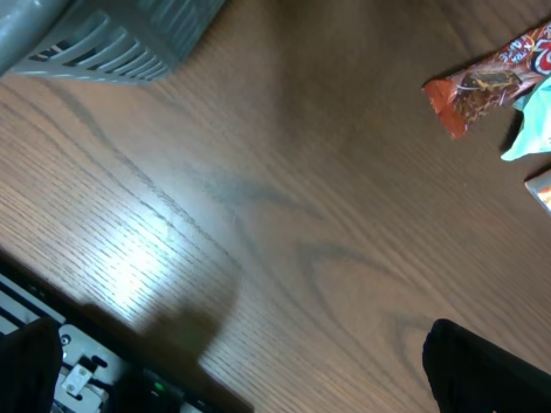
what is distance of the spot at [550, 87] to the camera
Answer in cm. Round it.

31 cm

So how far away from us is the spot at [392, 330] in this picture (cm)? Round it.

36 cm

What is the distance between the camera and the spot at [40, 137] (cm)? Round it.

31 cm

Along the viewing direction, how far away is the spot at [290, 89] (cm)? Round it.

32 cm

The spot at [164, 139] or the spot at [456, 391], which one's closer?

the spot at [456, 391]

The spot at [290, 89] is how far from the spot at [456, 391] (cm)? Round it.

27 cm

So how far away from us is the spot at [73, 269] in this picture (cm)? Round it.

33 cm

